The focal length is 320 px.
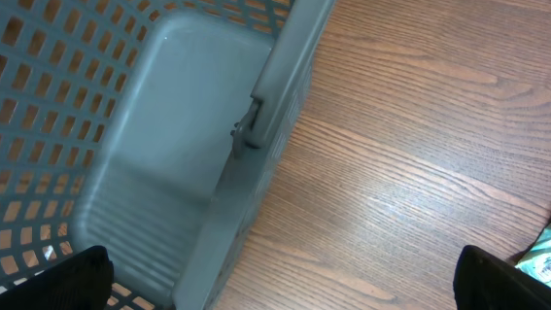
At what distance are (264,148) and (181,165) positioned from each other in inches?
11.57

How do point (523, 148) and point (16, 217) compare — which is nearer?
point (16, 217)

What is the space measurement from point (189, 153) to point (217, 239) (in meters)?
0.28

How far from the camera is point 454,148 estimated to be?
37.6cm

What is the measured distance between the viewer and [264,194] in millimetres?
402

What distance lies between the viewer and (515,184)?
0.36 meters

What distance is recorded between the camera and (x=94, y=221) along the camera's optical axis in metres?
0.41

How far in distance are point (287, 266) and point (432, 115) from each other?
10.17 inches

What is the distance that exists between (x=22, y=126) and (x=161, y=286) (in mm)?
237

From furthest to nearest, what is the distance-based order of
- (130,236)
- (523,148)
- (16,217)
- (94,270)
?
1. (130,236)
2. (523,148)
3. (16,217)
4. (94,270)

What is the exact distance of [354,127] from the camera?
400 mm

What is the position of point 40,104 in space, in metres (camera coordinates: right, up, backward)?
(-0.233, 0.050, -0.303)

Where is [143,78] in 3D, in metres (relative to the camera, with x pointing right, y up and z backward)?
(-0.179, 0.104, -0.420)

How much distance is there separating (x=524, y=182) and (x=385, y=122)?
16.4 centimetres

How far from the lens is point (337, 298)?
1.265 ft

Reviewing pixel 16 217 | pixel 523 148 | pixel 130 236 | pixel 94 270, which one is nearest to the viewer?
pixel 94 270

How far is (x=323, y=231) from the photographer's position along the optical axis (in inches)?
15.56

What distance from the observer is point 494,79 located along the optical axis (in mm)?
376

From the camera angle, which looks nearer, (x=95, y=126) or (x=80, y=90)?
(x=80, y=90)

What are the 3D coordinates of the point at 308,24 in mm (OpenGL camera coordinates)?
(14, 54, -131)

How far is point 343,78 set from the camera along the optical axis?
0.41 m

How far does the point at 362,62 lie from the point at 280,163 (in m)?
0.17

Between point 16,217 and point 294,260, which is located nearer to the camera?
point 16,217
